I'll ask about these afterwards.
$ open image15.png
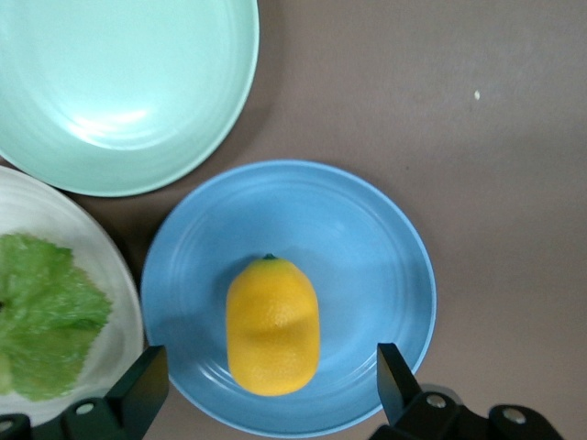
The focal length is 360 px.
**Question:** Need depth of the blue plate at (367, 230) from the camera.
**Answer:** around 0.242 m

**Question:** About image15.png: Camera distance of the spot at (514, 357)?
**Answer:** around 0.265 m

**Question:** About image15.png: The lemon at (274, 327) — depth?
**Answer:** around 0.200 m

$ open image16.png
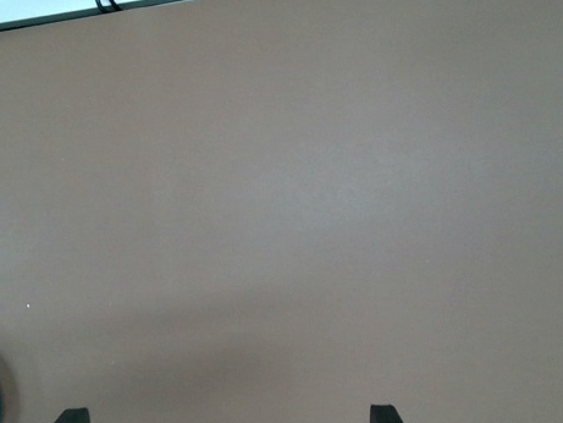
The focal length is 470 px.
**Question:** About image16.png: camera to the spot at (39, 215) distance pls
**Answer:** around 0.651 m

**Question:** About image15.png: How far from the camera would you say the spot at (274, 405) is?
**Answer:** around 0.258 m

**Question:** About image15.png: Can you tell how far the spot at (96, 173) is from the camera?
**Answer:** around 0.225 m

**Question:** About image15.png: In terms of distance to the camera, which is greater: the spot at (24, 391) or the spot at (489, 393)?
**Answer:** the spot at (489, 393)

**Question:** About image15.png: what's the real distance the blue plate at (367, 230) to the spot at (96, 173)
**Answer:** around 0.182 m

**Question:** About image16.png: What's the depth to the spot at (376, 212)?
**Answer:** around 0.653 m

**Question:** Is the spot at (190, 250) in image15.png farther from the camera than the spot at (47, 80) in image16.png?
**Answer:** no

